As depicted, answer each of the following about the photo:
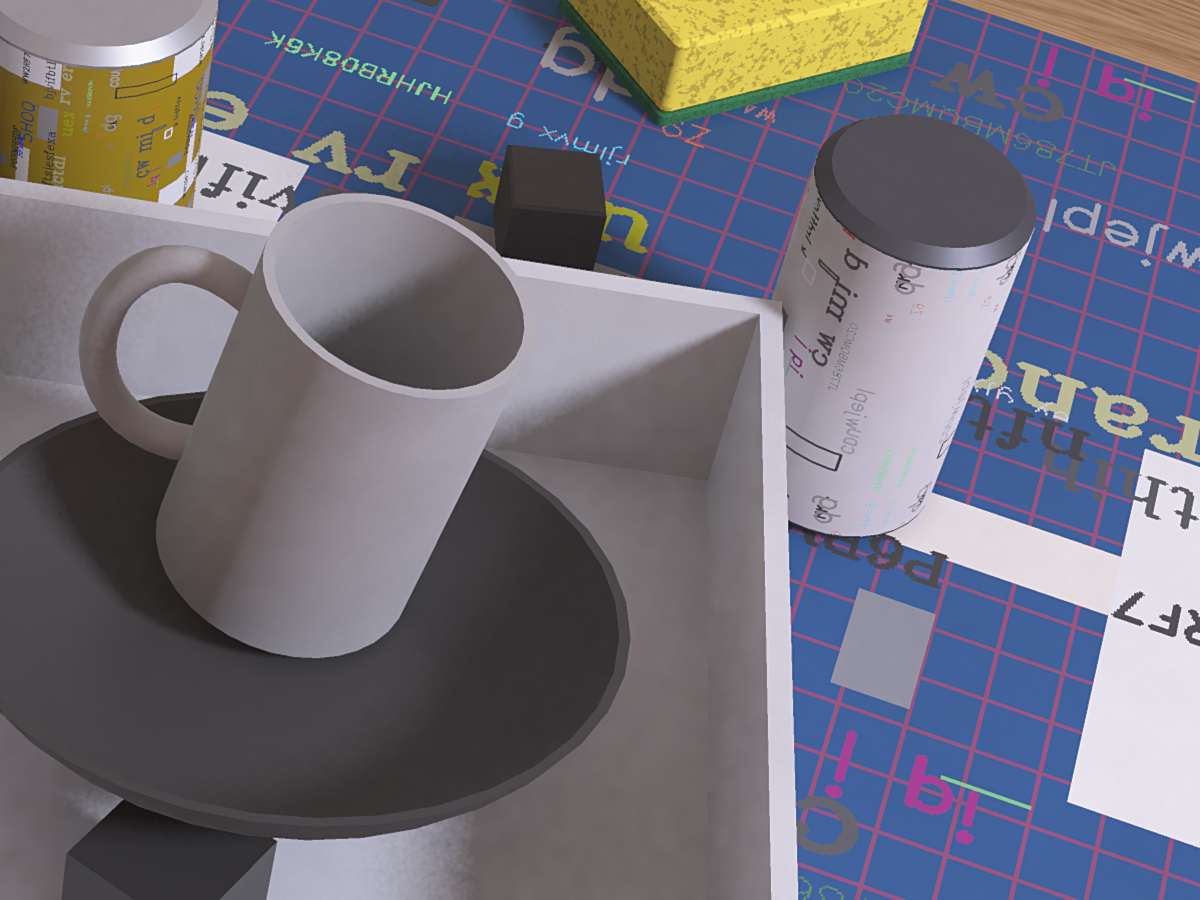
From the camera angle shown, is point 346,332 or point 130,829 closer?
point 130,829

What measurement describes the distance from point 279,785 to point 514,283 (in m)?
0.14

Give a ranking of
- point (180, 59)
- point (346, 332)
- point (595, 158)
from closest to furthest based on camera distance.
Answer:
point (346, 332)
point (180, 59)
point (595, 158)

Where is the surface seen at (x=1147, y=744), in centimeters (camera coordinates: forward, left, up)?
(90.2, -16.3, -8.8)

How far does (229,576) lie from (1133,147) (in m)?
0.45

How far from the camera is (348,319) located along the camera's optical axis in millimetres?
815

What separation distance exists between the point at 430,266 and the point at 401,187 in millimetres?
218

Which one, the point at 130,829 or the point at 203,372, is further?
the point at 203,372

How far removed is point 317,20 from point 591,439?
0.736ft

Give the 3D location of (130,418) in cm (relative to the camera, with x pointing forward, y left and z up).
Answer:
(80.4, 12.5, 0.8)

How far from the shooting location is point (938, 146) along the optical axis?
0.88 meters

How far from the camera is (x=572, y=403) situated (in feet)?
3.01

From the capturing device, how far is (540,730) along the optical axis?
78.6 cm

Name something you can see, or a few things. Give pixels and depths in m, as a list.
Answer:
- bowl (281,725): 0.792 m
- can (891,313): 0.865 m

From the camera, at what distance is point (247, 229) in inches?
34.33

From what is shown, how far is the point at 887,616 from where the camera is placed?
91.8 centimetres

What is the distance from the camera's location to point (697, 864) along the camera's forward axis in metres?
0.83

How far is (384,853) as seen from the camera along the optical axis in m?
0.82
